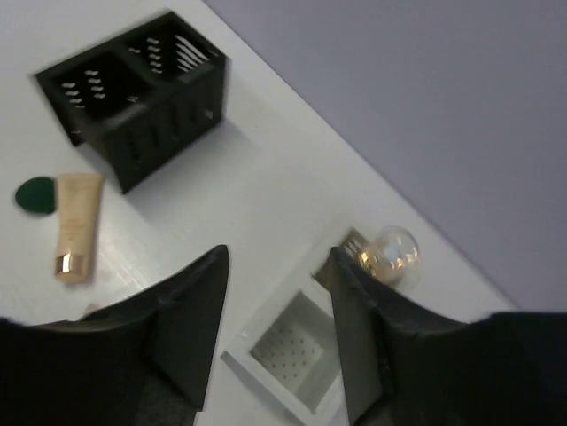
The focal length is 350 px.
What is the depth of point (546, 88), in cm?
33.9
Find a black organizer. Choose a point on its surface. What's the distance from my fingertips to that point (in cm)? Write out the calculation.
Where the fingertips would meet: pixel (277, 255), depth ≈ 14.9 cm
Black organizer: pixel (172, 95), depth ≈ 39.1 cm
Forward = object depth - fingertip depth = 39.1 - 14.9 = 24.2 cm
Right of the fingertips ≈ -12.9 cm
Down from the fingertips ≈ -14.9 cm
Straight-line distance = sqrt(forward^2 + right^2 + down^2) = sqrt(24.2^2 + (-12.9)^2 + (-14.9)^2) = 31.2 cm
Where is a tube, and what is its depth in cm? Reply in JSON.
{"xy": [77, 188], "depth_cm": 43.6}
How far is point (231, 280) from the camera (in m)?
0.449
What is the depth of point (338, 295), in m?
0.115
